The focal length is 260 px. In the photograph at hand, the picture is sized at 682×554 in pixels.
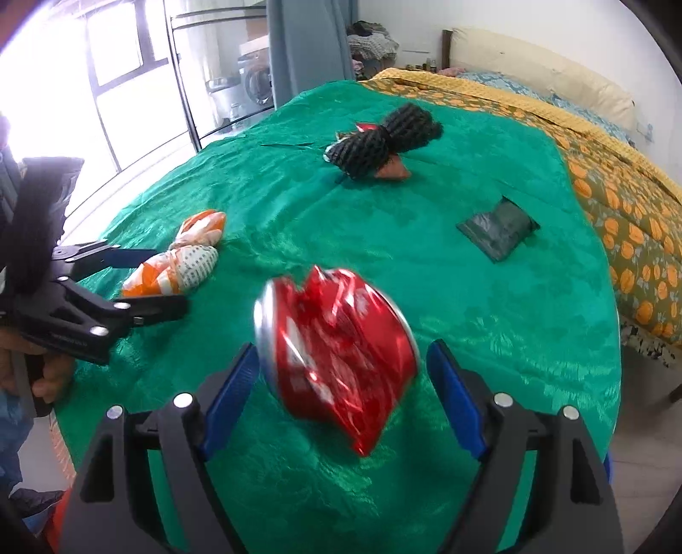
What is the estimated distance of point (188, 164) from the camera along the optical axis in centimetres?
38.6

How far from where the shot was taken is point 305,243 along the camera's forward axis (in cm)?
20.5

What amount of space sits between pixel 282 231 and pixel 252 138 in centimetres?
31.7

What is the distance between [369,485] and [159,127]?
3.308m

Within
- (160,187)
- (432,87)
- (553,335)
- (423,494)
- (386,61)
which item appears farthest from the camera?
(386,61)

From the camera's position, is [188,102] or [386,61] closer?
[188,102]

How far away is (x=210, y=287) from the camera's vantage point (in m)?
0.180

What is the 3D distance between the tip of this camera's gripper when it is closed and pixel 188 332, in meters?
0.107

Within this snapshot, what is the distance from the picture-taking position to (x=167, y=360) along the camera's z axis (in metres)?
0.139

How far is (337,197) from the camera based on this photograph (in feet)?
0.821

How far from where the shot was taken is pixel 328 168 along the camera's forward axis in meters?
0.299

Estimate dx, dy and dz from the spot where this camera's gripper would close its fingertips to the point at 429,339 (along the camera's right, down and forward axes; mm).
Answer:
(50, -3, 12)

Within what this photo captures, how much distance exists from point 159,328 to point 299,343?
132 mm

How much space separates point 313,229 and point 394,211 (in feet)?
0.247

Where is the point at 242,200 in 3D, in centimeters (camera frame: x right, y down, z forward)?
(-10.8, -8.8, 26.5)

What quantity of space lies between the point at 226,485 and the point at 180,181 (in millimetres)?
399

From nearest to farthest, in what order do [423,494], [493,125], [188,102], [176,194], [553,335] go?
[423,494], [553,335], [176,194], [493,125], [188,102]

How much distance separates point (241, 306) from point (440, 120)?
0.505 metres

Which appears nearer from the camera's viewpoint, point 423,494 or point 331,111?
point 423,494

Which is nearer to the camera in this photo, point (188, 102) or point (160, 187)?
point (160, 187)

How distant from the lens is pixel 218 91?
6.661 ft

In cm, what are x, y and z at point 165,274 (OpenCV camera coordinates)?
(-12.4, -0.5, 15.7)

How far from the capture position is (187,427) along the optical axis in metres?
0.058

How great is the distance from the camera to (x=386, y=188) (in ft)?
0.847

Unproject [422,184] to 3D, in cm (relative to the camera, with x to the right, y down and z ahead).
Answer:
(9.0, -10.6, 26.3)

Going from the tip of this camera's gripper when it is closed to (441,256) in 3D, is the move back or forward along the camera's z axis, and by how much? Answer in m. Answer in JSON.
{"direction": "forward", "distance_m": 0.058}

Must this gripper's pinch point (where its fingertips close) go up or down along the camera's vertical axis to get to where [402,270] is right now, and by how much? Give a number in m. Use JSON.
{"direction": "up", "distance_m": 0.044}
